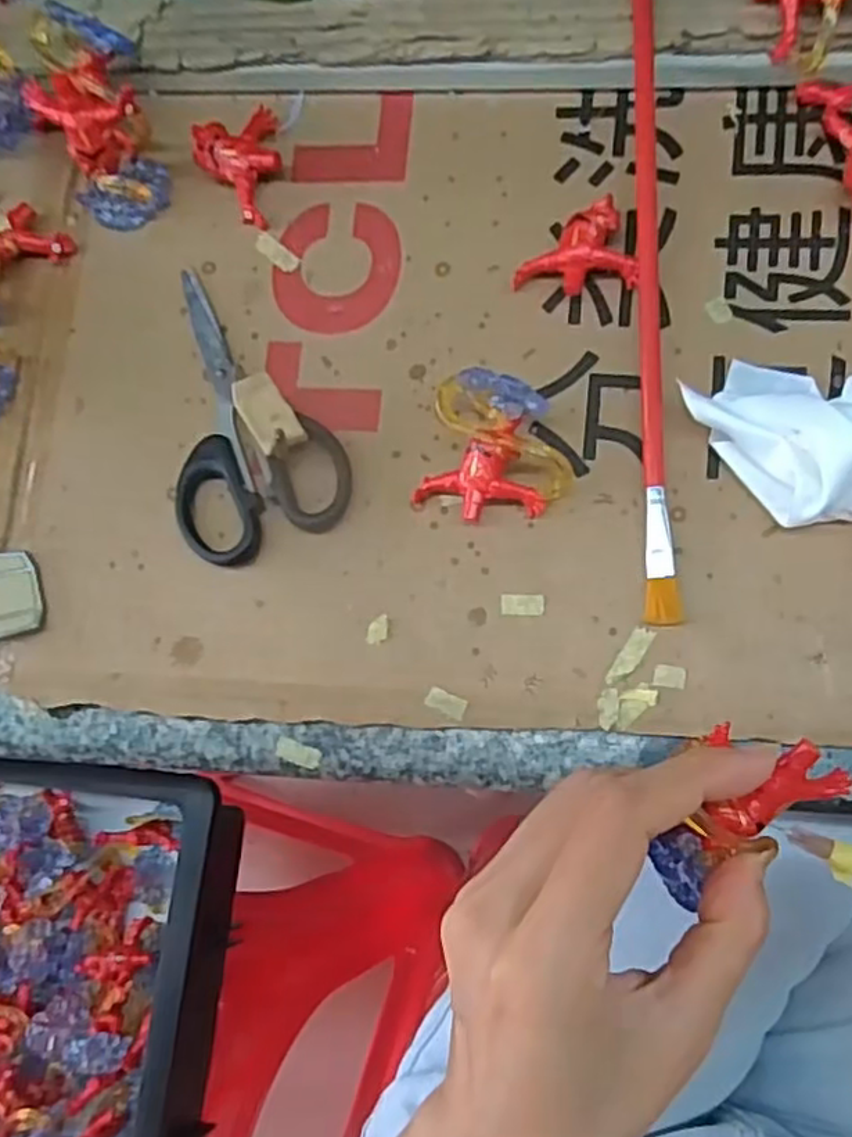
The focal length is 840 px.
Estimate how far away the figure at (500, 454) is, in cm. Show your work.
Edges: (420, 482), (570, 482)
Physical size ~ 5.5 cm
Apparent size = 570 - 420 = 150 px
Depth = focal length * physical size / apparent size = 840 * 5.5 / 150 = 30.8 cm
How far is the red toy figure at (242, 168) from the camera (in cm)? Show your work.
Edges: (261, 105), (260, 230)
Physical size ~ 5.1 cm
Apparent size = sqrt((261 - 260)**2 + (230 - 105)**2) = 125 px
Depth = focal length * physical size / apparent size = 840 * 5.1 / 125 = 34.3 cm
